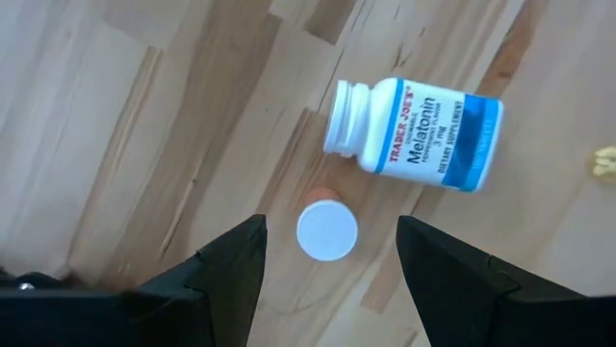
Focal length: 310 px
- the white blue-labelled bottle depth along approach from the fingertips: 5.1 centimetres
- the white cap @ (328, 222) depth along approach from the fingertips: 3.4 centimetres
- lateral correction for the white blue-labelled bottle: 4.1 centimetres right
